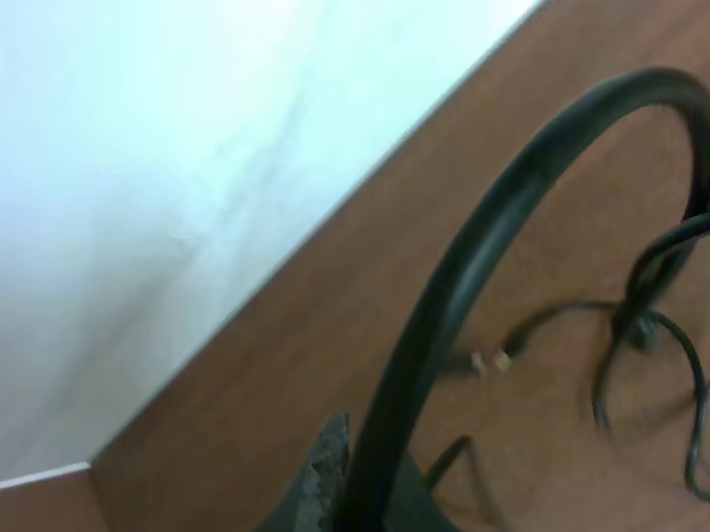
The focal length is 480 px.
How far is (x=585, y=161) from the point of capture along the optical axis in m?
0.404

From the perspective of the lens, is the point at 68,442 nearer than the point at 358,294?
No

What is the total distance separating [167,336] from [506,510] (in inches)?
14.97

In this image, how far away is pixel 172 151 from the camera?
34.8 centimetres

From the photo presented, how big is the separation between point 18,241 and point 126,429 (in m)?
0.390

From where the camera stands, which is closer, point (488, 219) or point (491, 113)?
point (488, 219)

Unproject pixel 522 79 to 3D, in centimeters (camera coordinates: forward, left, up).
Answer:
(44.1, -15.6, 17.4)

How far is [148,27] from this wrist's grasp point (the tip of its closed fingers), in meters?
0.272

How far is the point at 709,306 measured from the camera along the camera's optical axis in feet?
1.129

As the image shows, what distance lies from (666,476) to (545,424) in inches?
3.51

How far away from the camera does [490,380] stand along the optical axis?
0.416 meters

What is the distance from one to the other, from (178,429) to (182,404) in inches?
1.22

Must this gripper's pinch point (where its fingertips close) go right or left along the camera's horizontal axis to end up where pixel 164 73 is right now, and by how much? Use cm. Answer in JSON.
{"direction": "left", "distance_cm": 11.9}

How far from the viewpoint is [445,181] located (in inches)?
18.28

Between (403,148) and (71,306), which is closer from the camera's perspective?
(71,306)

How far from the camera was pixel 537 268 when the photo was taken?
1.345ft

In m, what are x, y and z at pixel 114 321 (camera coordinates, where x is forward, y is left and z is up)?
(0.462, 0.229, -0.053)

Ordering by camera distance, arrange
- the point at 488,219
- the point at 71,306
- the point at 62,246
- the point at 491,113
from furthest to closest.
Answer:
the point at 491,113
the point at 71,306
the point at 62,246
the point at 488,219

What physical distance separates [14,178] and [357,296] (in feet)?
0.990

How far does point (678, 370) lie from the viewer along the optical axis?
0.348 metres

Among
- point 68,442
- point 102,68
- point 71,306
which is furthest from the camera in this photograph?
point 68,442

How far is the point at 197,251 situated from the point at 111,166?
13.4cm

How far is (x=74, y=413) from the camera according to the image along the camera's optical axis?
0.549 meters

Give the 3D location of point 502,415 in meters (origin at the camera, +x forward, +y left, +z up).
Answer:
(0.406, -0.126, -0.128)

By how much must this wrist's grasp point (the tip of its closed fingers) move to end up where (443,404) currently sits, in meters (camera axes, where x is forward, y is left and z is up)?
(0.339, -0.078, -0.092)

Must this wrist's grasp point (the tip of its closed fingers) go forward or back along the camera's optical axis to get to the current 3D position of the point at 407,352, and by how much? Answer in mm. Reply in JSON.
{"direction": "back", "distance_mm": 27}

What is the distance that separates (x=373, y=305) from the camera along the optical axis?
484 mm
